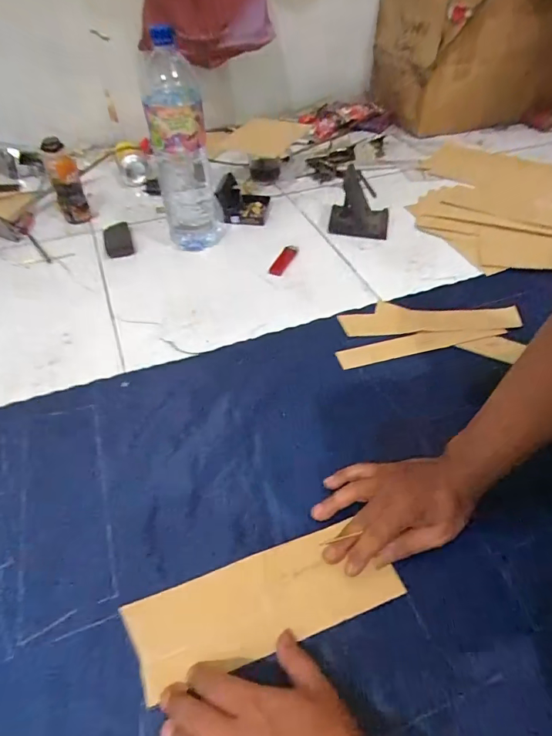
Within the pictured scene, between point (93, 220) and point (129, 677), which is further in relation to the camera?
point (93, 220)

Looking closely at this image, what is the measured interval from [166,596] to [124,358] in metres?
0.338

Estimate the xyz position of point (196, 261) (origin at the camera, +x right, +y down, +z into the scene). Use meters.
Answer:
(-0.142, -0.190, 0.776)

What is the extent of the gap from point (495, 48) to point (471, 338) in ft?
3.029

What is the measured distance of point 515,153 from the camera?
1086mm

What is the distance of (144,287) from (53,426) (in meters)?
0.270

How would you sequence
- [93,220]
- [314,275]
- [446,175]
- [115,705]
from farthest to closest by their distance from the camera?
[446,175]
[93,220]
[314,275]
[115,705]

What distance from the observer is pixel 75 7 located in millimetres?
922

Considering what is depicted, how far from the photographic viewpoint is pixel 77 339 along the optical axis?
63.3 cm

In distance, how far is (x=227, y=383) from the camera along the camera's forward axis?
22.50 inches

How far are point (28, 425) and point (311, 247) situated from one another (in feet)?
1.768

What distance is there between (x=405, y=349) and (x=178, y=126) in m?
0.459

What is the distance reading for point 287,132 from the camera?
1117 mm

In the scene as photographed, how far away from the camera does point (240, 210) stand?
871 mm

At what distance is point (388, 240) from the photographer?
0.824m

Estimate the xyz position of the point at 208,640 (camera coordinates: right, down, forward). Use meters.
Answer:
(-0.058, 0.234, 0.375)

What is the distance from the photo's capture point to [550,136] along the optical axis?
1.160 metres

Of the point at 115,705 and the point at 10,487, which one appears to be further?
the point at 10,487

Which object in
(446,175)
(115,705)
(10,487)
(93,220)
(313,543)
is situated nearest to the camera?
(115,705)

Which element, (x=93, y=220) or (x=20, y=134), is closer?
(x=93, y=220)

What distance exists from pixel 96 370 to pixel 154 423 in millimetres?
142

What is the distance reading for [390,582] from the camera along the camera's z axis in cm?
40.4

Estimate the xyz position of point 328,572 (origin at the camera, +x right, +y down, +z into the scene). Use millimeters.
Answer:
(49, 192, 410)
